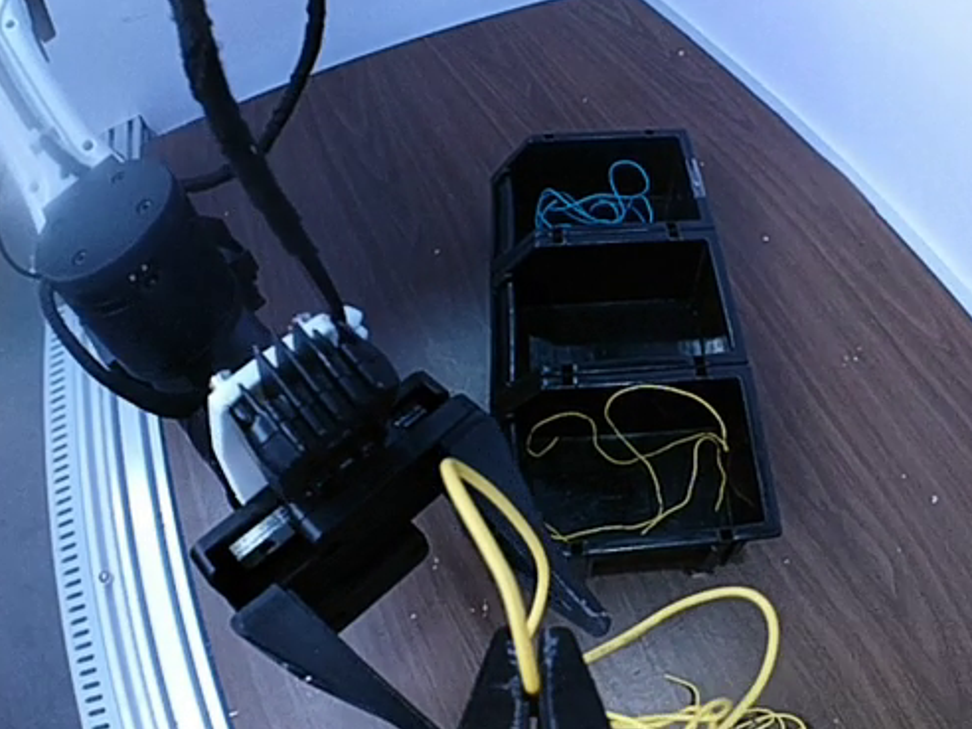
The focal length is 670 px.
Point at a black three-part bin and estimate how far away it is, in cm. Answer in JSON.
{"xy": [611, 305], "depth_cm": 56.1}
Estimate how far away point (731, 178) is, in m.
0.646
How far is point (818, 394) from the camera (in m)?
0.501
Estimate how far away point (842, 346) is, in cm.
52.5
